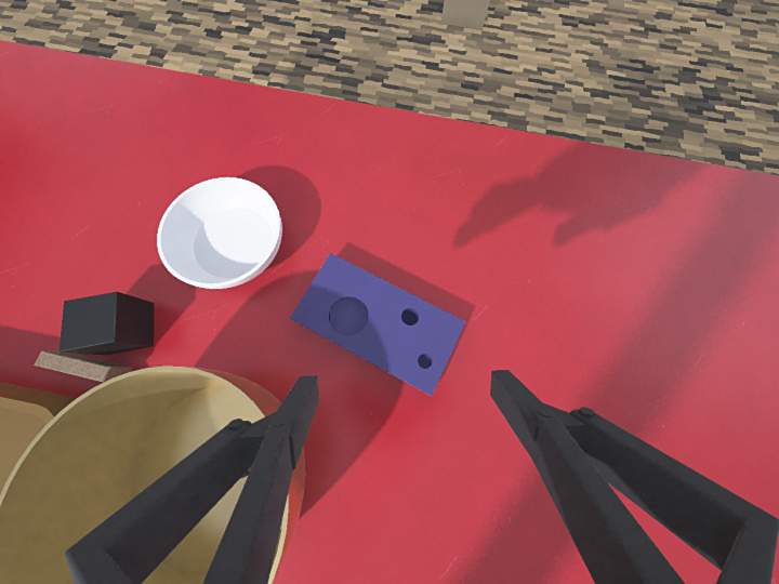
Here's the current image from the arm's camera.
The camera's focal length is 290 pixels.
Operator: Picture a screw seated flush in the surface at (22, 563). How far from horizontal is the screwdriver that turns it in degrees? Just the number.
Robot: 2
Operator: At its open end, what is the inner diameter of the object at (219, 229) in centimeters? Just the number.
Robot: 10.0
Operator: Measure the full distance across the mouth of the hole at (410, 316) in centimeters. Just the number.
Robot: 1.5
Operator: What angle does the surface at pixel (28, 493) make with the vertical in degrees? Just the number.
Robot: 2
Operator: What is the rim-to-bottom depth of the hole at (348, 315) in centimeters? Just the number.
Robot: 0.5
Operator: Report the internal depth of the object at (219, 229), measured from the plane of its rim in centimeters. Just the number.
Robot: 2.5
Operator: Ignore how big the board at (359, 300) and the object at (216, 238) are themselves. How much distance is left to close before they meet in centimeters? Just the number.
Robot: 4.0
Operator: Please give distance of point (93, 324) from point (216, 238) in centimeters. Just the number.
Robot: 11.3
